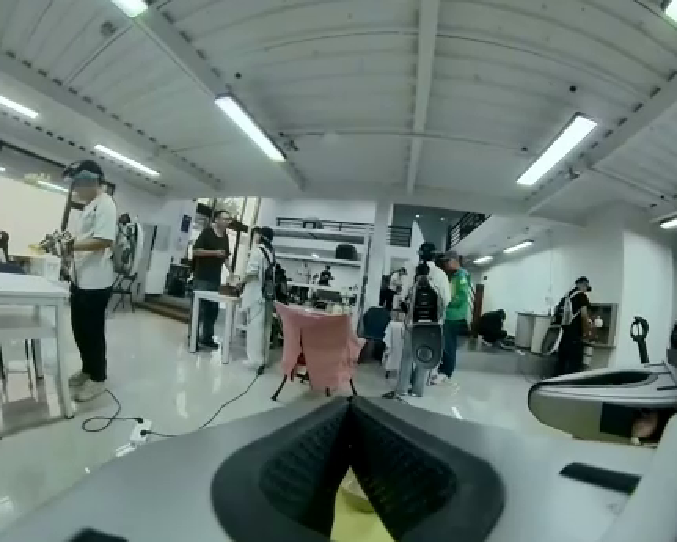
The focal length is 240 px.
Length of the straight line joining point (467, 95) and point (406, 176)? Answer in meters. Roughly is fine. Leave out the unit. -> 1.9
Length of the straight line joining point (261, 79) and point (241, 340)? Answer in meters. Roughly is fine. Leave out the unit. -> 3.5
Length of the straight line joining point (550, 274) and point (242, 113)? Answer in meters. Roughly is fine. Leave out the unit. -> 5.8
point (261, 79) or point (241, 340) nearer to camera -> point (261, 79)
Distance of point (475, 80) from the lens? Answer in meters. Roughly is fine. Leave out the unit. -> 1.6
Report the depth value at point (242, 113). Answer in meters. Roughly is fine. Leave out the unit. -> 2.0
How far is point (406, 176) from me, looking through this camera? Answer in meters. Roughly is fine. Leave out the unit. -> 3.6
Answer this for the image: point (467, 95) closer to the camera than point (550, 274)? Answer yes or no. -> Yes.
